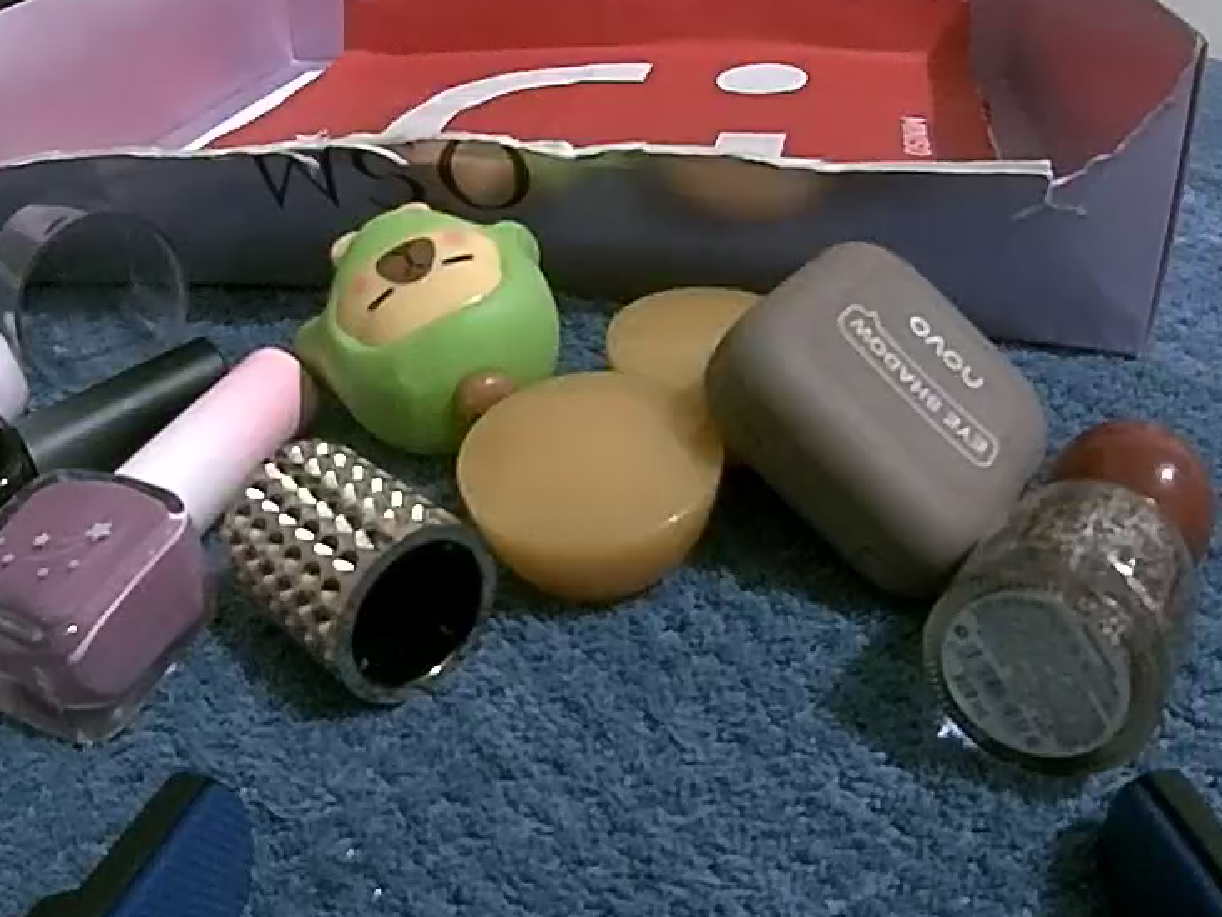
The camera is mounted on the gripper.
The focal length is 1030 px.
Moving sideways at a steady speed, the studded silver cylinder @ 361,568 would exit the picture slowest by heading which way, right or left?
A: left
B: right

B

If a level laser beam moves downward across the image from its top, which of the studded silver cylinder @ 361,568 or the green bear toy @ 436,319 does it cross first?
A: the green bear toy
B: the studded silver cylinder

A

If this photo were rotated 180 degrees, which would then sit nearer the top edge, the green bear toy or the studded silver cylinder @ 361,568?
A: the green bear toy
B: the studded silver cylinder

B

